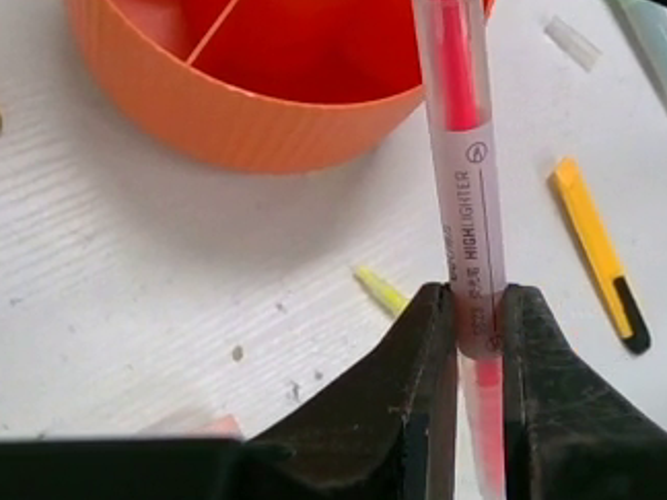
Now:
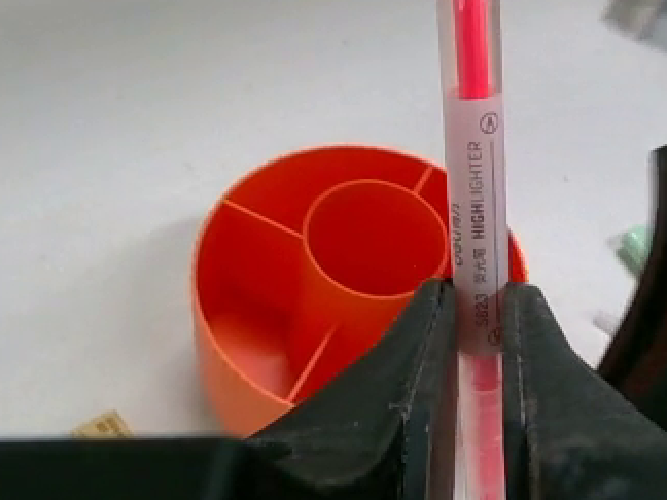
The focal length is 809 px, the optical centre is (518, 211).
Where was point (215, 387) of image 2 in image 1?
[89, 35]
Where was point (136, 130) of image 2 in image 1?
out of view
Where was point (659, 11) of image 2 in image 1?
moved
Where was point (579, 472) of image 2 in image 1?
on the gripper
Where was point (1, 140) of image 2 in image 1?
out of view
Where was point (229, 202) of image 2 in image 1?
out of view
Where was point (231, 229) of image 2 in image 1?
out of view
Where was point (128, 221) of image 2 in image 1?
out of view
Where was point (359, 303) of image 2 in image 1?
out of view
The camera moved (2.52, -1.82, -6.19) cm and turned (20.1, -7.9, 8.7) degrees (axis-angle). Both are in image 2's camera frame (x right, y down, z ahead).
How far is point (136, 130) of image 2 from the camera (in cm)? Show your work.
Match in image 1: out of view, so can't triangulate
Depth by eye: about 48.6 cm
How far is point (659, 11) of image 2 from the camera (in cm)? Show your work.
Match in image 1: it moved, so can't triangulate
Depth by eye: about 20.0 cm
